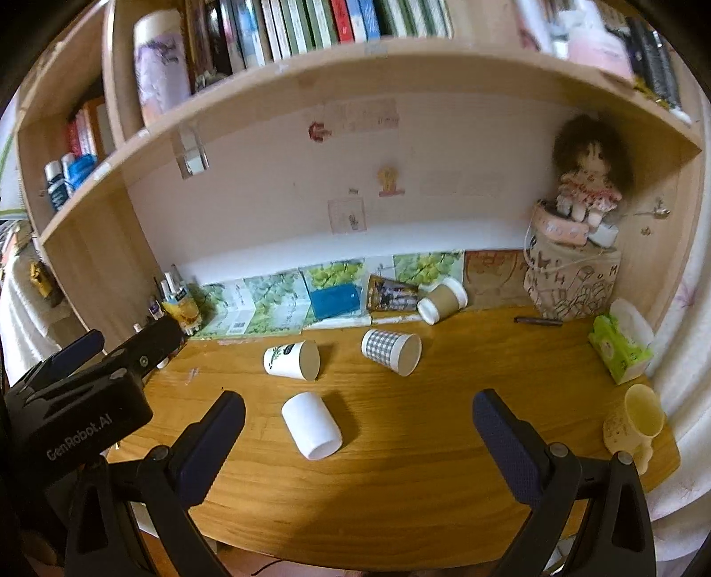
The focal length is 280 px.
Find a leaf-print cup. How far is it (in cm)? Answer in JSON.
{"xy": [297, 359], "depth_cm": 43.3}
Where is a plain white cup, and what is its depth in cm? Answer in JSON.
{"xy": [314, 431], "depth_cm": 34.0}
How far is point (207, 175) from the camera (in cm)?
46.3
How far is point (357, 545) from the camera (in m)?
0.249
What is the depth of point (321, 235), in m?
0.551
